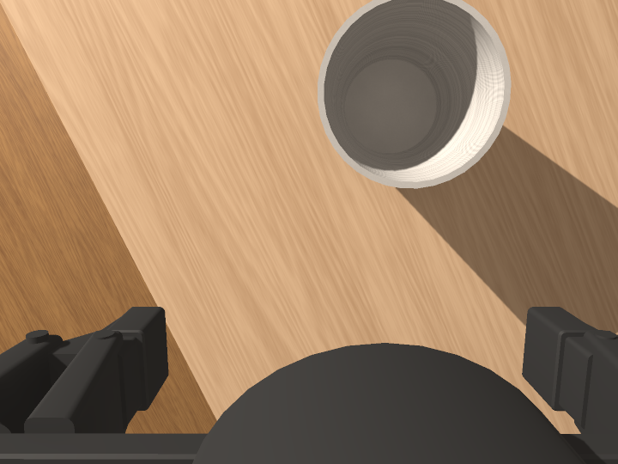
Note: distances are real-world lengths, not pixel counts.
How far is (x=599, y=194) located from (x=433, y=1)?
0.172 m

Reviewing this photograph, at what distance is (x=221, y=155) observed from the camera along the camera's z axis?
30.1 cm

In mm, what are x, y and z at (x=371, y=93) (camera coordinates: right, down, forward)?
(37, -83, 289)

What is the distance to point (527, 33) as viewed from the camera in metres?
0.284

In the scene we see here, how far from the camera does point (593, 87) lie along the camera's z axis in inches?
11.35

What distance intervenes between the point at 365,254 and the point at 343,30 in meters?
0.143

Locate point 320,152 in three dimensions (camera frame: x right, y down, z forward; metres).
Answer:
(0.007, -0.050, 0.299)

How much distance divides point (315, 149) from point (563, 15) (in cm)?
16.5

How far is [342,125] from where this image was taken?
263 mm

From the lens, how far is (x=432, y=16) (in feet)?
0.741

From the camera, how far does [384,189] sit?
30.2 cm

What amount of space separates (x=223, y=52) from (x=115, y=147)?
90 mm

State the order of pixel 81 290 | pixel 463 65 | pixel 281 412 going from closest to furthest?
pixel 281 412, pixel 463 65, pixel 81 290

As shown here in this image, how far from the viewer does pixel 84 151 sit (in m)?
0.303

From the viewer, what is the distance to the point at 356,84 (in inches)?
11.34

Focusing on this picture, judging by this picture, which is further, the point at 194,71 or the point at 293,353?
the point at 293,353

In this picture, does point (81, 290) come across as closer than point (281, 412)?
No
